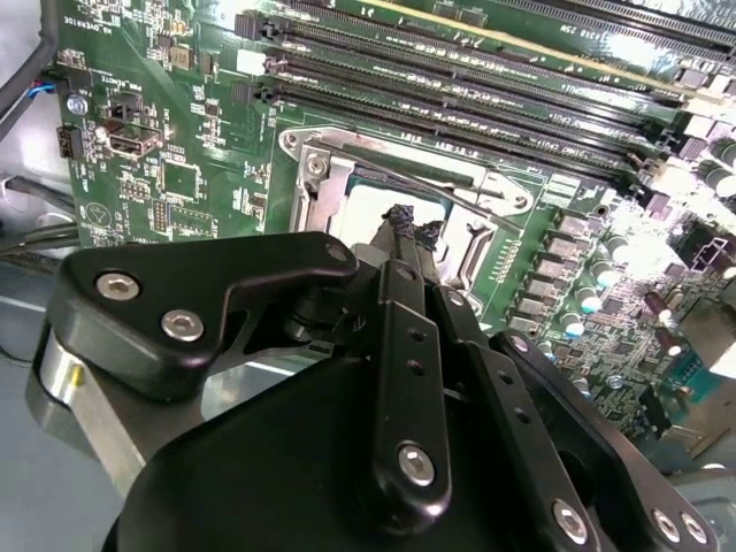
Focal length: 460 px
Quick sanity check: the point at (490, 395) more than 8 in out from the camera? No
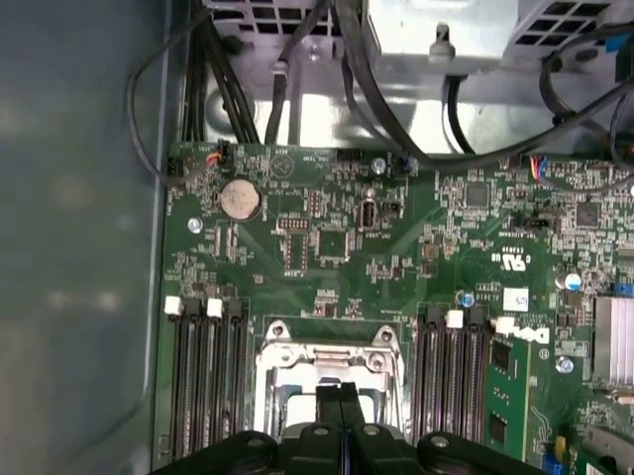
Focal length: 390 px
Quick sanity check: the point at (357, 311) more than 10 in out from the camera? No
